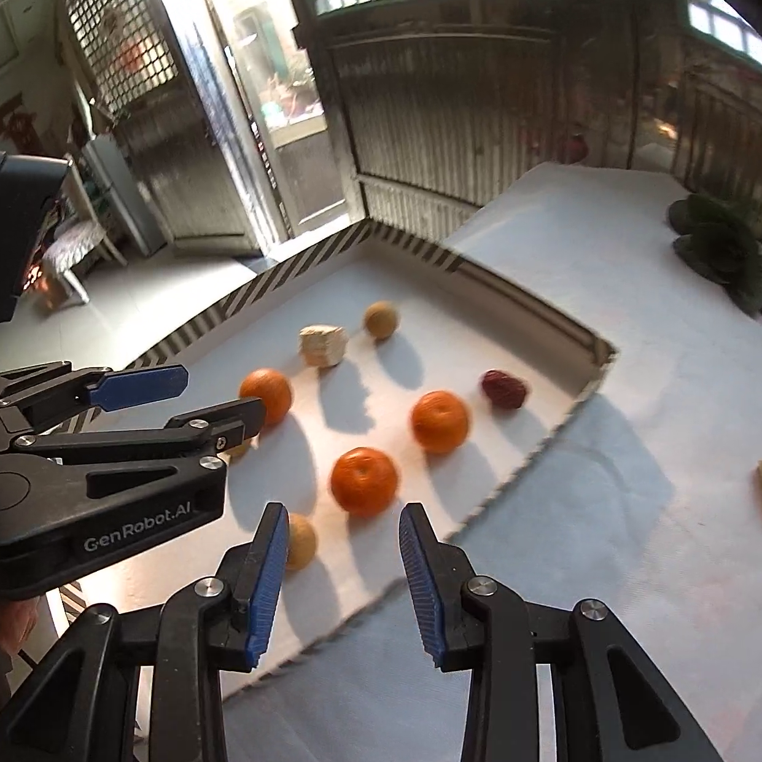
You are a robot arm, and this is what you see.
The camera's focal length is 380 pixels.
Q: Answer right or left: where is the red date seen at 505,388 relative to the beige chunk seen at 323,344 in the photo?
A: right
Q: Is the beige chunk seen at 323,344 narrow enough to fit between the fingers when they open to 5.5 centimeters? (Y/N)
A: Y
